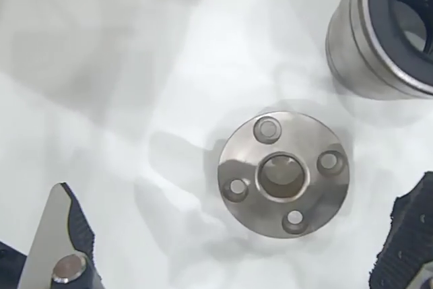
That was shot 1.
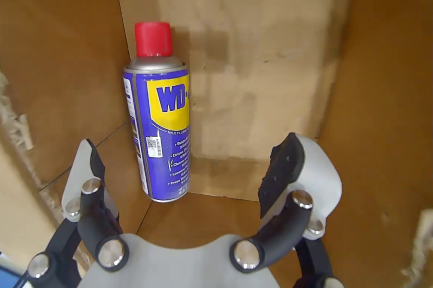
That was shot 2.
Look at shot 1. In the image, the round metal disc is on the right.
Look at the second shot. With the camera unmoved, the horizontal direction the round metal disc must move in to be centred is right.
